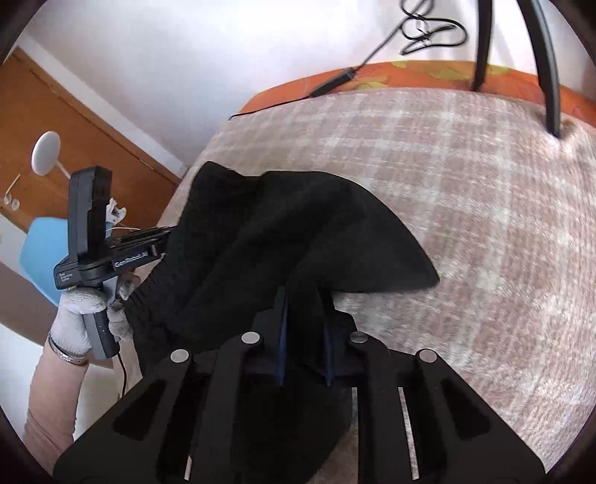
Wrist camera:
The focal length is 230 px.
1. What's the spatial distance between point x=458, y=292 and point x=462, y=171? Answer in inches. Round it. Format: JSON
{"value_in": 3}
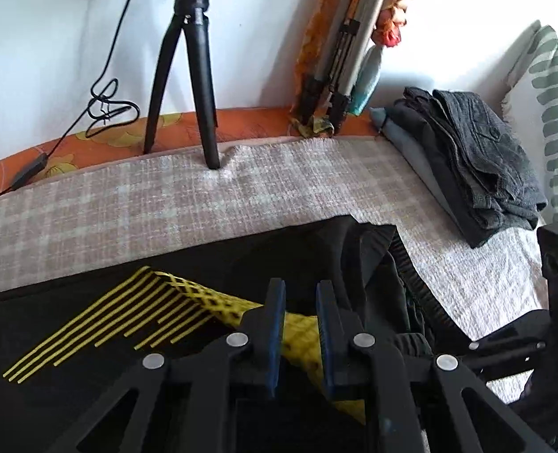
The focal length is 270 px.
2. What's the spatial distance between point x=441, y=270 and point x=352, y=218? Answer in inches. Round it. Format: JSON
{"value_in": 5}
